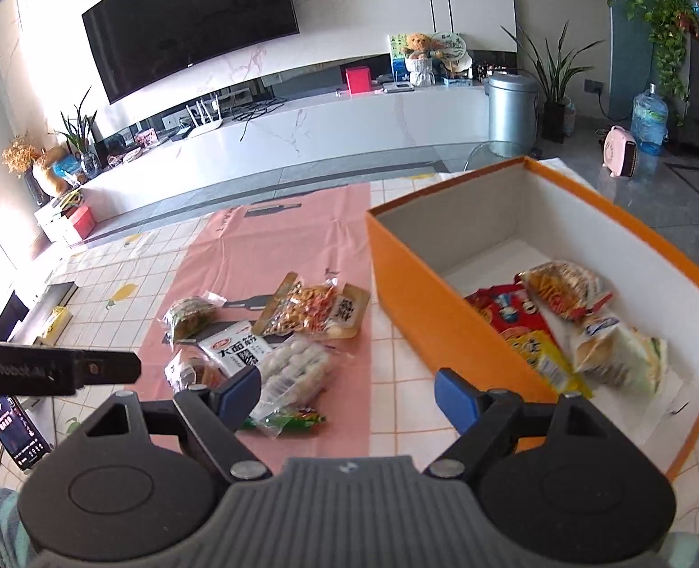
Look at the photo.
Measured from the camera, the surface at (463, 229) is 0.349 m away.
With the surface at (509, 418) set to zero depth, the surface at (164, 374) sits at 0.258 m.
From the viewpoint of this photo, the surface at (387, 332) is 0.332 m away.
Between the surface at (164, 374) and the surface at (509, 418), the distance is 0.367 m.
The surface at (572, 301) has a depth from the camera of 0.272 m.
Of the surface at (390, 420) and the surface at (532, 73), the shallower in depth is the surface at (390, 420).
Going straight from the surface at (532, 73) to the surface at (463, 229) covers 1.869 m.
